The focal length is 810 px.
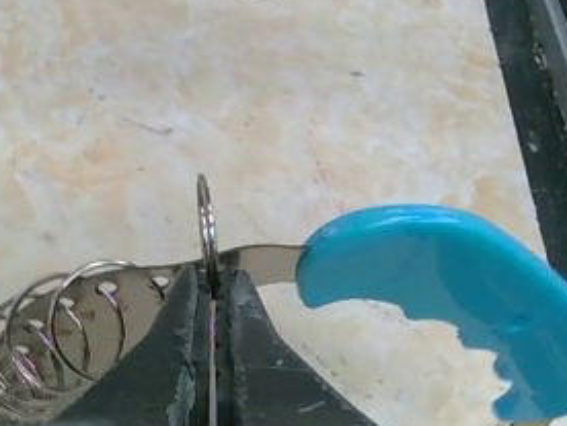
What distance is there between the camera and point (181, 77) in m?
0.42

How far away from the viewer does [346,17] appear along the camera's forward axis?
48.4 centimetres

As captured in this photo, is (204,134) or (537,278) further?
(204,134)

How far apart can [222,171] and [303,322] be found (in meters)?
0.09

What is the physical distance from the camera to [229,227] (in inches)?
13.75

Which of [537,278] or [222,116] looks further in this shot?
[222,116]

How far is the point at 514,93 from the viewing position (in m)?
0.48

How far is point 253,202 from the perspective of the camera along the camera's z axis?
36.3 centimetres

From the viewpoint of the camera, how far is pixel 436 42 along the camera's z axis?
482 millimetres

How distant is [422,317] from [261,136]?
23.2 cm

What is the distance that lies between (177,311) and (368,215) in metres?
0.05

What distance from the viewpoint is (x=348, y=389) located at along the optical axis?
0.997 feet

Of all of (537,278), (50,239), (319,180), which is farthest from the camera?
(319,180)

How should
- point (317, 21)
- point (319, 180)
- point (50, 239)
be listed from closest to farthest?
1. point (50, 239)
2. point (319, 180)
3. point (317, 21)

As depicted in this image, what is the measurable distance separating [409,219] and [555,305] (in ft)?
0.17

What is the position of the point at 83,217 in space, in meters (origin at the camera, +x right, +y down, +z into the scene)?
(-0.086, 0.002, 0.339)

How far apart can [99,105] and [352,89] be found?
5.33 inches

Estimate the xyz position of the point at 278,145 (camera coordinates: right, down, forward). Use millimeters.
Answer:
(-3, -33, 393)

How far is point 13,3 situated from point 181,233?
19.3cm

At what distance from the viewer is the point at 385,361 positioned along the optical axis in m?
0.32

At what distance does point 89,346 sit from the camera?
15.4 cm

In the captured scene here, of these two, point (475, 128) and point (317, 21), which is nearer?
point (475, 128)

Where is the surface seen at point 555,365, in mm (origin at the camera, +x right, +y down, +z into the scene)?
(64, 36, 197)
